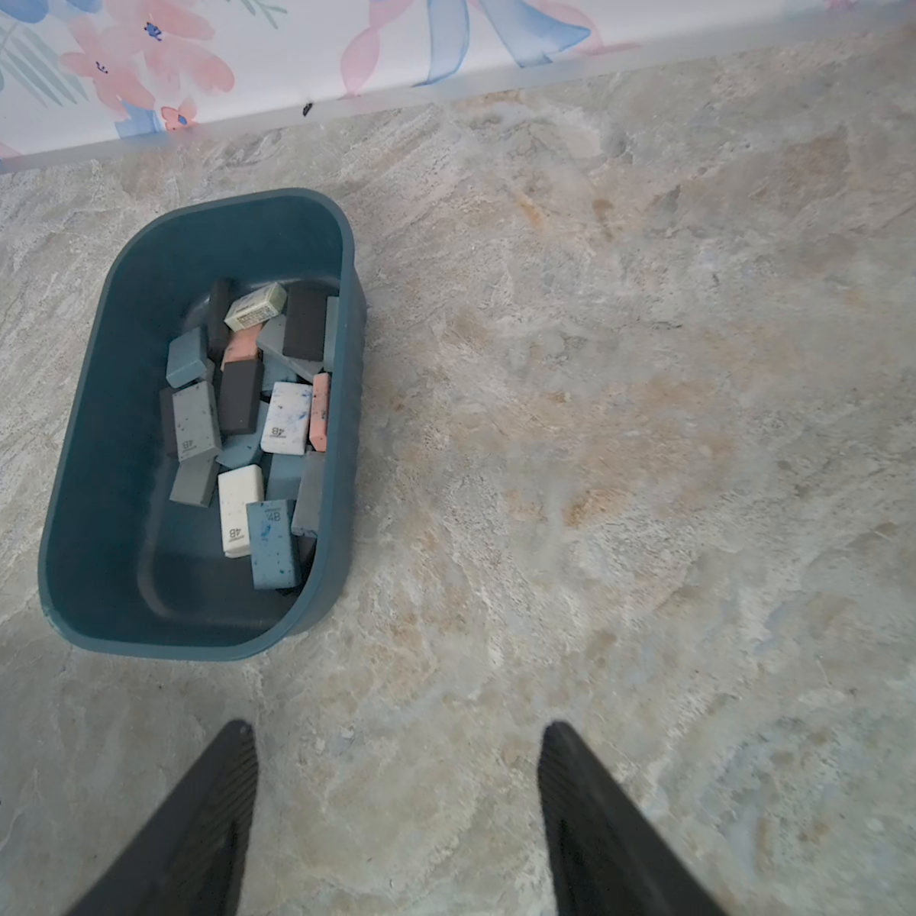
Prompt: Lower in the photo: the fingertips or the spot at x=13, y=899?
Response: The spot at x=13, y=899.

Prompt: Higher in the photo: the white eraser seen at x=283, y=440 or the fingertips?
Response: The white eraser seen at x=283, y=440.

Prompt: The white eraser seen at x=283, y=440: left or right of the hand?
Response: Left.

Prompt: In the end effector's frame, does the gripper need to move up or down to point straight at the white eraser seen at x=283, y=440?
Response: Down.

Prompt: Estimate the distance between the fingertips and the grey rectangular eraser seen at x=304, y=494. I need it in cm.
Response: 19.3 centimetres.

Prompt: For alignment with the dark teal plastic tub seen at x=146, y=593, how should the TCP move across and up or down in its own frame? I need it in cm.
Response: 15.6 centimetres left, 12.1 centimetres down.

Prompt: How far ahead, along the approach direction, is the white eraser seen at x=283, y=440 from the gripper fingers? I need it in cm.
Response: 21.0 centimetres.

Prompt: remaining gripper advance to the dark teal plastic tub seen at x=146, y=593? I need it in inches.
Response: 7.2 inches.

